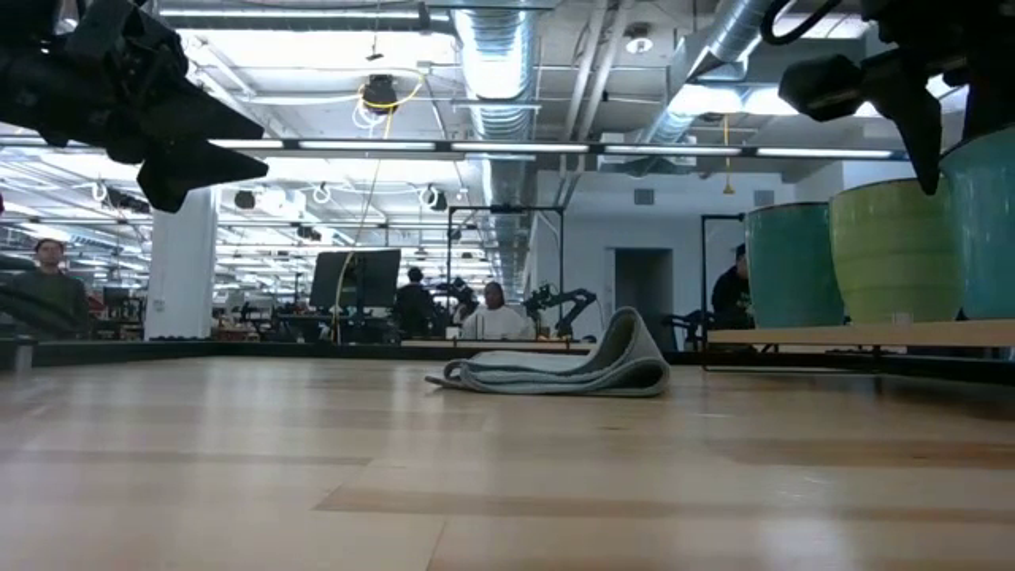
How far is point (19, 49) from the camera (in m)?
0.35
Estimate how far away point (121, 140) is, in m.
0.39
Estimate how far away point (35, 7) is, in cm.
36.1
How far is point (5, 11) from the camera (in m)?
0.36
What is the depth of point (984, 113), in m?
0.29
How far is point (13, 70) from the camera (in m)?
0.35
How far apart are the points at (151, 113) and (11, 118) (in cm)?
10.4
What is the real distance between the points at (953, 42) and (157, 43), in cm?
54.2
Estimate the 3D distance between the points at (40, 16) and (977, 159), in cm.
61.2
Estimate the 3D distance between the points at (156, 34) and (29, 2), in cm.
7.3
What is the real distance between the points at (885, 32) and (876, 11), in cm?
4.7
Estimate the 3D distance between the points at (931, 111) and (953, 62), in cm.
3.0
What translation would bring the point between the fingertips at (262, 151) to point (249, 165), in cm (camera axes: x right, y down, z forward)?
-1.8, 0.8, 1.6
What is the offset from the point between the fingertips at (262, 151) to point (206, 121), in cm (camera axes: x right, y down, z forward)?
-1.9, -1.0, -4.4
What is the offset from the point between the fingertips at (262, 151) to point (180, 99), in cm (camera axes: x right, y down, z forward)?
-3.7, -2.6, -4.5
